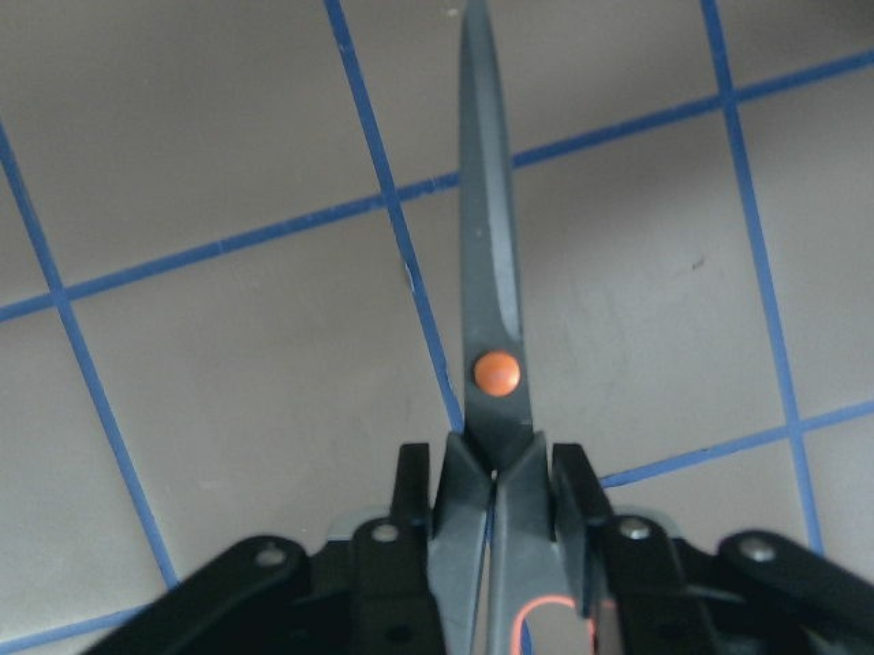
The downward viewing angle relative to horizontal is 85°.
